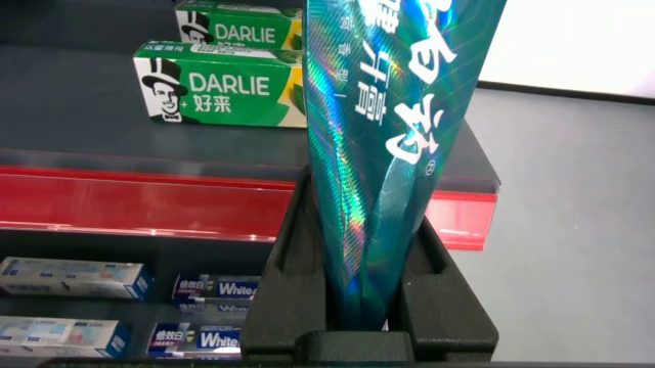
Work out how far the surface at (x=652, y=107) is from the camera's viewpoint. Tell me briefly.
The depth of the surface at (x=652, y=107) is 216.0 centimetres.

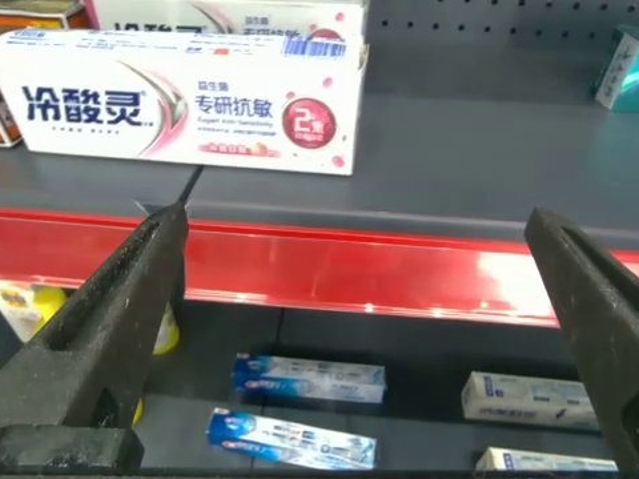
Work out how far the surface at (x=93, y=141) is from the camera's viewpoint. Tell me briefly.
The depth of the surface at (x=93, y=141) is 25.5 centimetres.

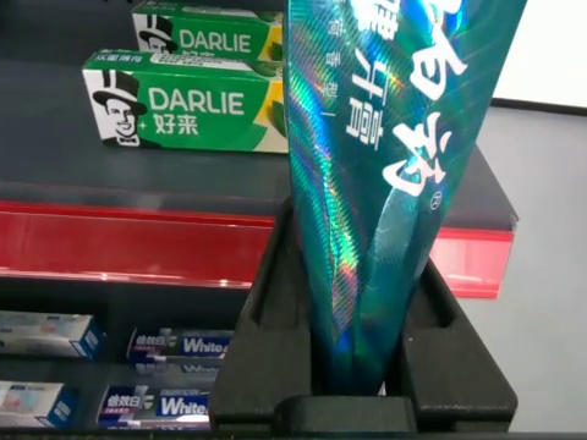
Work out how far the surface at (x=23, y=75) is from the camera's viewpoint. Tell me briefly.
The depth of the surface at (x=23, y=75) is 32.2 centimetres.

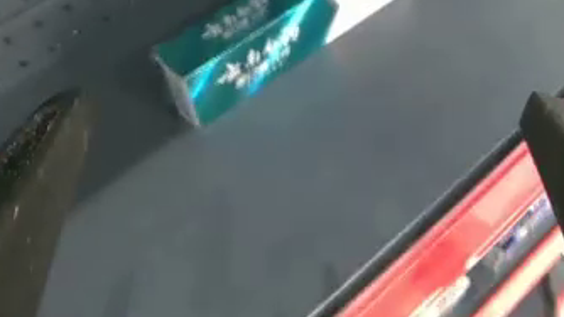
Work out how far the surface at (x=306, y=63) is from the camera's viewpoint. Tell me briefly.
The depth of the surface at (x=306, y=63) is 40.0 centimetres.

